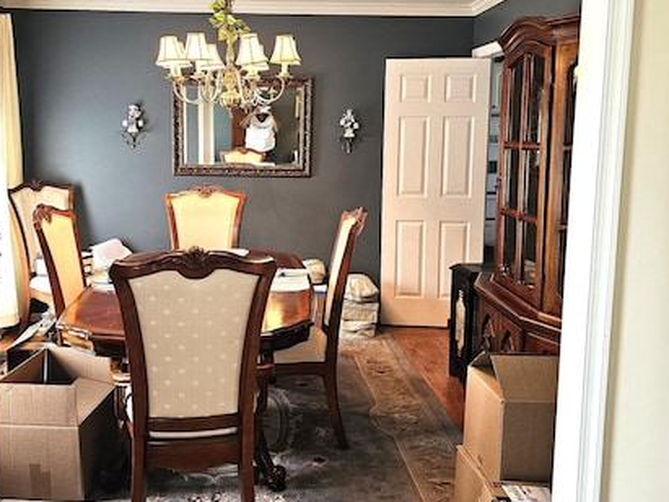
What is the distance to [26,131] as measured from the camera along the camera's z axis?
193 inches

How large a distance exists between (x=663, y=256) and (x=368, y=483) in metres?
1.71

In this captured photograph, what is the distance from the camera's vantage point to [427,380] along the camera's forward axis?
4.17m

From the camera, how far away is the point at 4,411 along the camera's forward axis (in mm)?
2497

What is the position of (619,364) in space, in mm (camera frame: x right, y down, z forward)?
(682, 269, 1689)

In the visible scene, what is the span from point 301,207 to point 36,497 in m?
3.04

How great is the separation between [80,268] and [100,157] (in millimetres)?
1756

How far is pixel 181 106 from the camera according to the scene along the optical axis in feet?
16.3

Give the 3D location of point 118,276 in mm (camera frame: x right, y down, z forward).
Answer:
(-676, 79, 2024)

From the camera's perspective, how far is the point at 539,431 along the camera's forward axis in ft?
7.24

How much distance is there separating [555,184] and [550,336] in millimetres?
628

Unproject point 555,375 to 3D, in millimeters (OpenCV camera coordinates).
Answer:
(716, 402, 2268)

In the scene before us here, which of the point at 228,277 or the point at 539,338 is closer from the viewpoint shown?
the point at 228,277

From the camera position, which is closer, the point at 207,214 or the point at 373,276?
the point at 207,214

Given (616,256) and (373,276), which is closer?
(616,256)

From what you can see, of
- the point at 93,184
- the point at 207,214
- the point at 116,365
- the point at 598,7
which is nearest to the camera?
the point at 598,7

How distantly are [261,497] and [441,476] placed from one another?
0.79 m

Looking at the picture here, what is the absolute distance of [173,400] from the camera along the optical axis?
2.23 m

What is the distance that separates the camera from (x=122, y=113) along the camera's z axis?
4929mm

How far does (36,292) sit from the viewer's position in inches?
180

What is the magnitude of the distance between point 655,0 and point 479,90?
3478mm

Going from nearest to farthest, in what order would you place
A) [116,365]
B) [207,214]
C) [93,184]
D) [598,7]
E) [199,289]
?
1. [598,7]
2. [199,289]
3. [116,365]
4. [207,214]
5. [93,184]

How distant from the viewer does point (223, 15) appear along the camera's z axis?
308 cm
